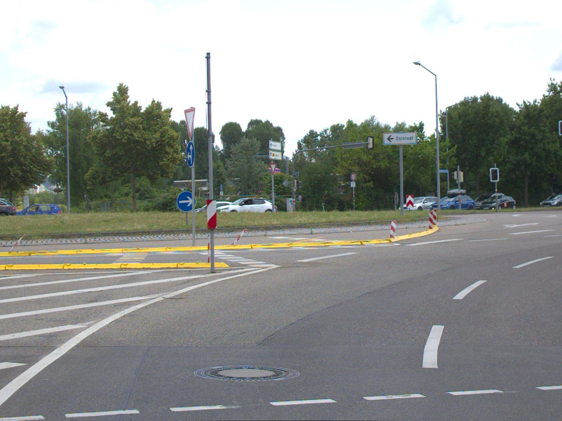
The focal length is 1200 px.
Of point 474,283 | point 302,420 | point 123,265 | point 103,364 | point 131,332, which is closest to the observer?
point 302,420

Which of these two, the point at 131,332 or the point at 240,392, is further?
the point at 131,332

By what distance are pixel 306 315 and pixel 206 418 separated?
6.45 meters

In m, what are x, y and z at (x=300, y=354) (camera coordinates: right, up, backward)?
(0.18, -1.30, -10.91)

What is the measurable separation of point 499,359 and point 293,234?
22.3 metres

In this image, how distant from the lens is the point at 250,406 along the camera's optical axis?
8.30m

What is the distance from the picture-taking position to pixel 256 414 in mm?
8013

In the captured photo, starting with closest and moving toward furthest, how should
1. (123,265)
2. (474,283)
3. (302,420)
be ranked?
(302,420) < (474,283) < (123,265)

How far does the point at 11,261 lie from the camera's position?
2329cm

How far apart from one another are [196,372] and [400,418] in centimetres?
234

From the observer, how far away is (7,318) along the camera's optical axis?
13665 mm

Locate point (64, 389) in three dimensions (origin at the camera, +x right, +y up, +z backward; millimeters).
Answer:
(-1600, -1313, -8904)

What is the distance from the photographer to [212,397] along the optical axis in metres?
8.62

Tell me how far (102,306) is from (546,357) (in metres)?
6.23

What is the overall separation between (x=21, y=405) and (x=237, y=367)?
2279 millimetres

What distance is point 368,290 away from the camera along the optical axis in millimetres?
17404

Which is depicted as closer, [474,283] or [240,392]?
[240,392]

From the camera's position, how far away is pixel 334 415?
26.4ft

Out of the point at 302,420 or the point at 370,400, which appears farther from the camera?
the point at 370,400

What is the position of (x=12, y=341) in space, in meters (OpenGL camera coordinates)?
(-2.60, -1.26, -11.70)

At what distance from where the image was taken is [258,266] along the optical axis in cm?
2177

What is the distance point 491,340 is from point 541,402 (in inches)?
130

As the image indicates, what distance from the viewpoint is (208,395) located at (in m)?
8.74
